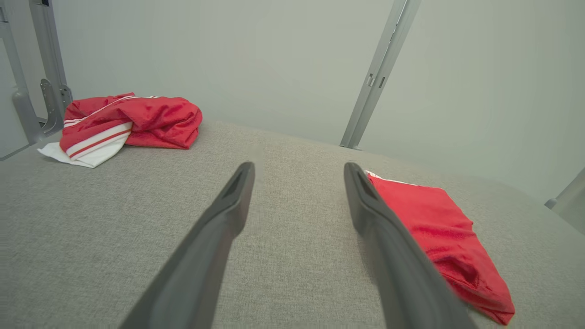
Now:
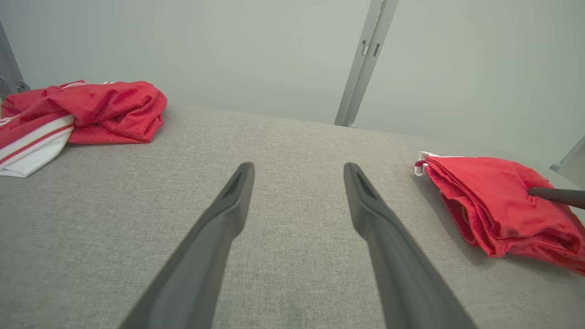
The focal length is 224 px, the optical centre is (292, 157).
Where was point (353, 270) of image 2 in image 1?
[346, 261]
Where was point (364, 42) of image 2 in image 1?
[371, 74]
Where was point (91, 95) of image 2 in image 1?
[148, 108]
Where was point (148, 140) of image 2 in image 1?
[187, 147]
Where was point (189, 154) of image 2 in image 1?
[219, 160]
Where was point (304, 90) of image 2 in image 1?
[314, 113]
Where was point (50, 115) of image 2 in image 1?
[116, 121]
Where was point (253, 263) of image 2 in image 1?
[269, 247]
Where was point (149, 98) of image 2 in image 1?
[191, 113]
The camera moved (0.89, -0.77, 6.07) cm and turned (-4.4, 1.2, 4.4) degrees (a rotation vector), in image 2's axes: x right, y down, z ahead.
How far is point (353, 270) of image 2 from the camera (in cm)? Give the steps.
Same point in image 1: (346, 261)
Lens distortion: small
Without the rotation = (346, 261) rotated by (4.4, -1.2, -4.4) degrees = (346, 236)
Disparity in y = 236 - 270 = -34 px
Pixels from centre = 236 - 157 = 79 px
Depth = (focal length · move down - pixels from centre · move ahead) / disparity = (224 · (-0.77) - 79 · 6.07) / (-34) = (-172.48 - 479.53) / (-34) = -652.01 / (-34) = 19.2 cm
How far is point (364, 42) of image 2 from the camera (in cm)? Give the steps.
Same point in image 1: (371, 74)
Lens distortion: small
Without the rotation = (371, 74) rotated by (4.4, -1.2, -4.4) degrees = (361, 49)
Disparity in y = 49 - 42 = 7 px, too small to triangulate
Depth by eye ≈ 58.9 cm
